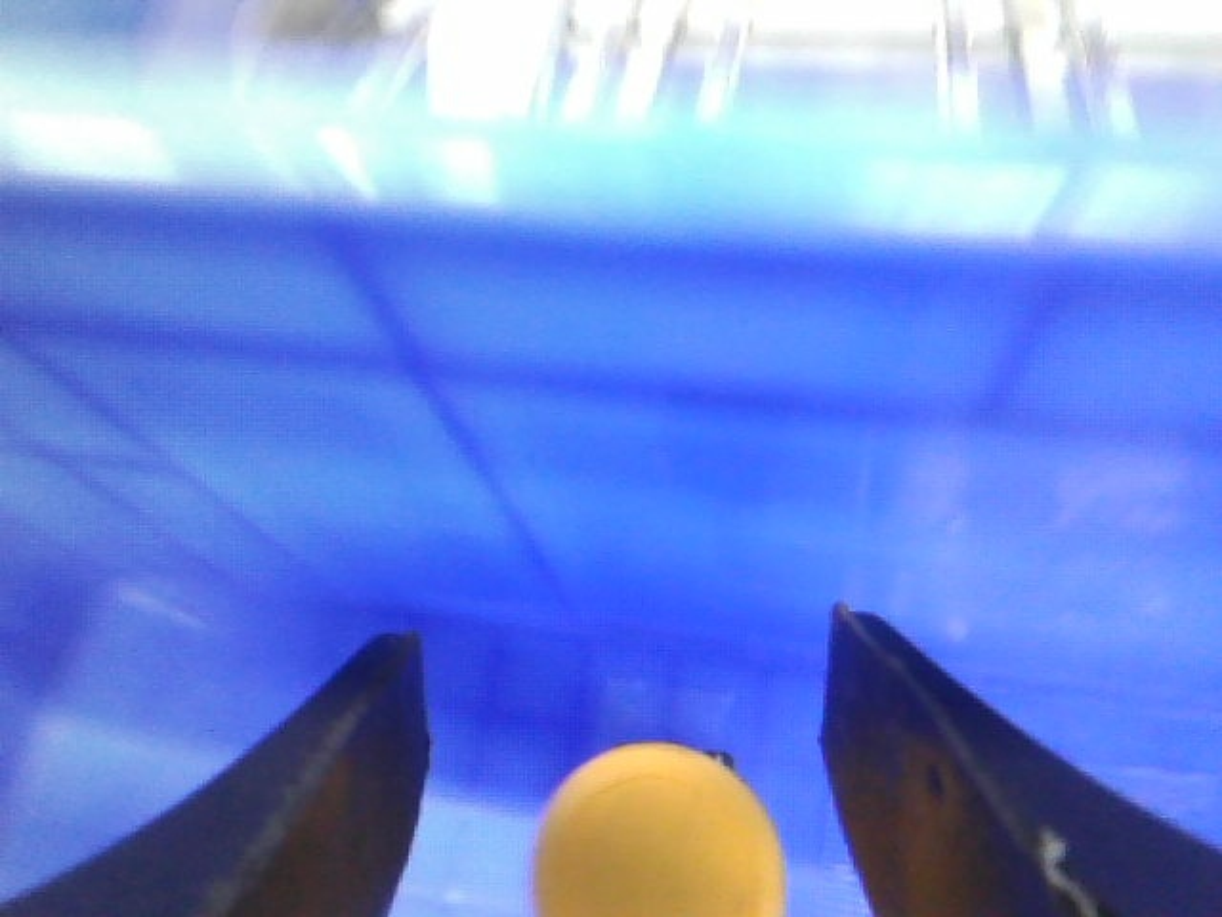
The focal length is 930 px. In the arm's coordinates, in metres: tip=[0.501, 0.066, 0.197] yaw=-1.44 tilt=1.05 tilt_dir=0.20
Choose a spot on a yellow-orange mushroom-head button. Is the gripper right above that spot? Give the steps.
Yellow-orange mushroom-head button: at (655, 831)
Where the gripper would land: (652, 786)
Error right in the picture ≈ 0.000 m
Error up in the picture ≈ -0.006 m
Picture right, in the arm's axes = (cos(yaw), sin(yaw)) = (cos(-1.44), sin(-1.44)) = (0.130, -0.991)
Picture up, in the arm's axes = (-sin(yaw), cos(yaw)) = (0.991, 0.130)
Move = error right × picture right + error up × picture up = 0.000 × (0.130, -0.991) + (-0.006) × (0.991, 0.130) = (-0.006, -0.001) m
Target = tip + move = (0.501, 0.066) + (-0.006, -0.001) = (0.495, 0.065) m
Distance to move = √((-0.006)² + (-0.001)²) = 0.006 m
Lined up (within 0.02 m)? 0.006 < 0.02, so yes
